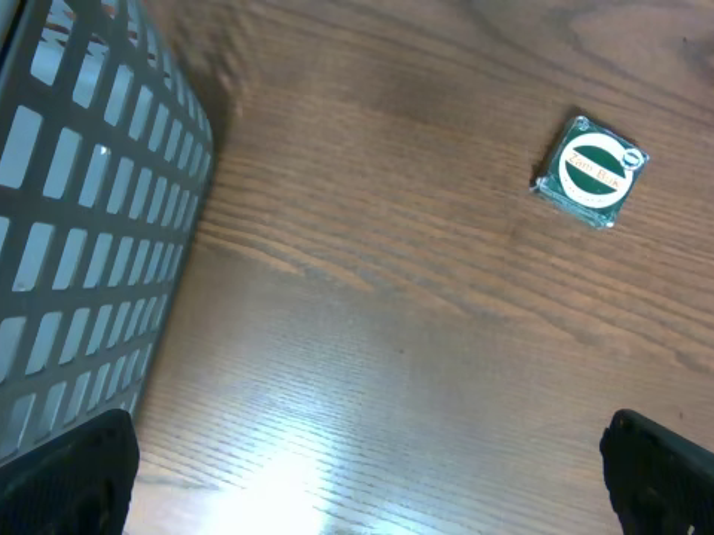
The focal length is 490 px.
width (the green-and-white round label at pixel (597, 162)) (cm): 6
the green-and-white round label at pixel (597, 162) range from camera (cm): 36
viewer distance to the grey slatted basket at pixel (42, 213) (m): 0.18
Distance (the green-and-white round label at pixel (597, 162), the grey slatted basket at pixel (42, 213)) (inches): 14
